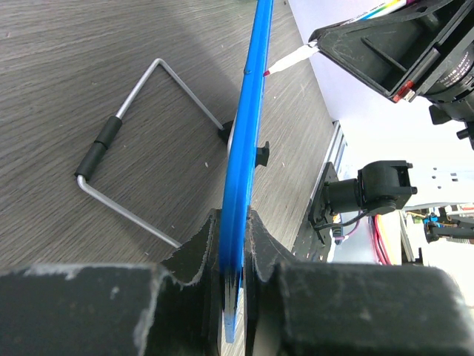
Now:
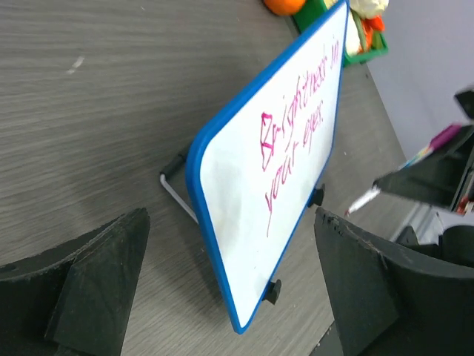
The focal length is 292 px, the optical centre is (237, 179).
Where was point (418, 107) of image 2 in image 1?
hidden
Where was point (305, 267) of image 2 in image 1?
hidden
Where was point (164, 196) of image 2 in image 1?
[83, 198]
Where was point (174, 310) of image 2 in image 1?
hidden
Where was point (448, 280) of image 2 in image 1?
on the gripper
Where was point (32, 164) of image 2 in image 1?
out of view
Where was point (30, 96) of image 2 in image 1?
out of view
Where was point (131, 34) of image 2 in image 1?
out of view
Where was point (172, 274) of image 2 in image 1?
hidden
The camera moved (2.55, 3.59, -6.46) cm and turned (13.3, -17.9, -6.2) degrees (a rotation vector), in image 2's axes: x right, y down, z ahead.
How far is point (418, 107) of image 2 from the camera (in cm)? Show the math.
Match in image 1: hidden, so can't triangulate
Depth: about 69.5 cm
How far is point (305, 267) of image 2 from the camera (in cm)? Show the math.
Match in image 1: hidden, so can't triangulate
Depth: about 37.1 cm
